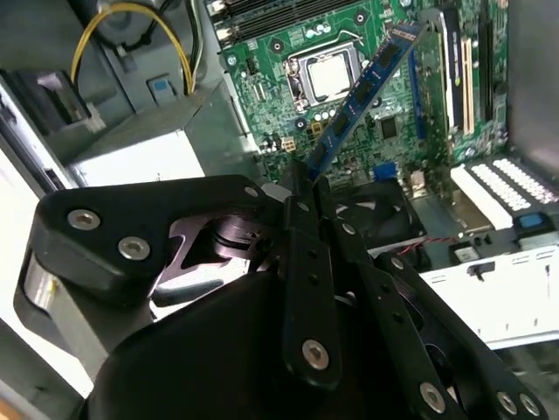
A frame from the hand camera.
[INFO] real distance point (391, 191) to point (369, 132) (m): 0.078
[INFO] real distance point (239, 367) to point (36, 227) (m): 0.048
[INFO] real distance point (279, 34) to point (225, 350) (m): 0.297
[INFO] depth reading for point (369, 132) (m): 0.346
